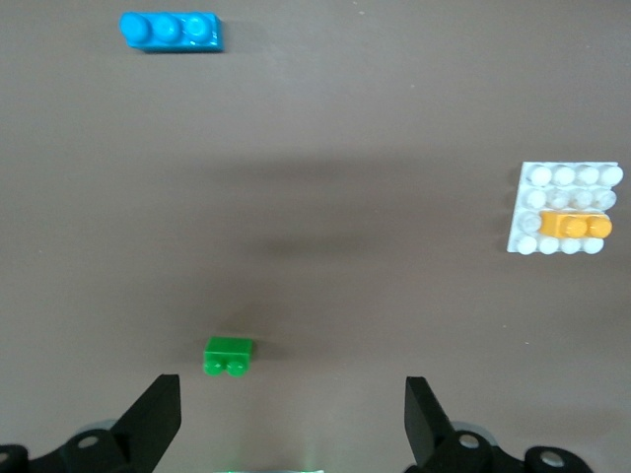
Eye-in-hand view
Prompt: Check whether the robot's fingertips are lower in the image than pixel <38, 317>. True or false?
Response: true

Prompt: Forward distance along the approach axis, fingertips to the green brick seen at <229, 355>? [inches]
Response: 14.6 in

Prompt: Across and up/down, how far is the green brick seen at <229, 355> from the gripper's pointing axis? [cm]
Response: left: 11.8 cm; down: 13.4 cm

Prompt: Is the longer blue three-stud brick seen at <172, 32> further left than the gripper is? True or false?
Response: true

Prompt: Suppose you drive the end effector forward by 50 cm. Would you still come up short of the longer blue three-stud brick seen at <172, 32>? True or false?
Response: false

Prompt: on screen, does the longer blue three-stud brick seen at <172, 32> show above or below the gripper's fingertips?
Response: above

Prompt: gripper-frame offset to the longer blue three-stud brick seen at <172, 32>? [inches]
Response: left: 5.5 in; up: 10.0 in; forward: 9.7 in

